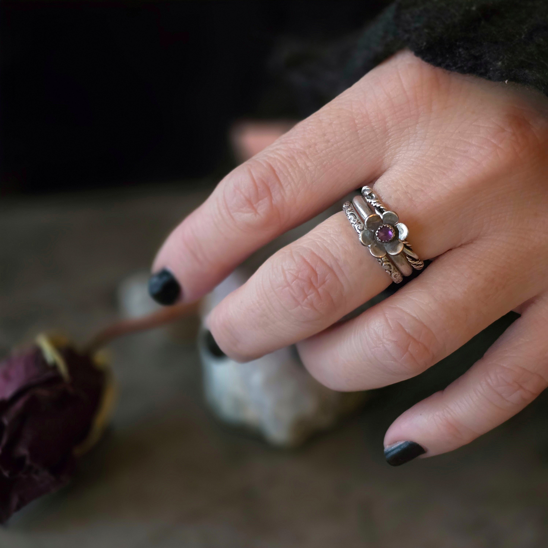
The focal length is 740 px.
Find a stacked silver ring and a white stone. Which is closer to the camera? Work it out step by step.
Stacked silver ring: pixel (382, 234), depth ≈ 15.1 cm
White stone: pixel (269, 389), depth ≈ 20.2 cm
Depths: 15.1 < 20.2
Closer: stacked silver ring
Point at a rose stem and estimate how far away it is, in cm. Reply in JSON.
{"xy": [140, 324], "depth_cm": 20.9}
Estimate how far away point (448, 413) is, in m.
0.157
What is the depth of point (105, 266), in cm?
26.7
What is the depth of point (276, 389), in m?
0.202
